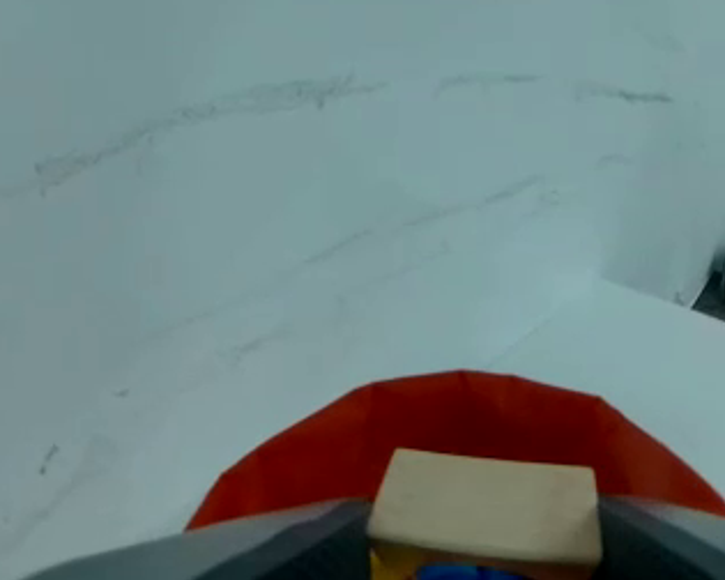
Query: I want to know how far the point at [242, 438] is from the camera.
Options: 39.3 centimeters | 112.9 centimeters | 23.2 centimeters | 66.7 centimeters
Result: 23.2 centimeters
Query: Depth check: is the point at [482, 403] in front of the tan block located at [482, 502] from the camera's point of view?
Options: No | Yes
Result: No
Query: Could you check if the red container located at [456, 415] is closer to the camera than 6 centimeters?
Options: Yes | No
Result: No
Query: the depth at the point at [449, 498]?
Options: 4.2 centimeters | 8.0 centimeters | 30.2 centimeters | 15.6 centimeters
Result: 8.0 centimeters
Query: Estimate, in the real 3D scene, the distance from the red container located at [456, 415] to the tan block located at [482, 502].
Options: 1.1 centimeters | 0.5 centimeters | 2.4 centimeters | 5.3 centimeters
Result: 5.3 centimeters
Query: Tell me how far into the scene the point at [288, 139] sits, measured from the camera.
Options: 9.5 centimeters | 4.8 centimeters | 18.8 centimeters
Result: 18.8 centimeters
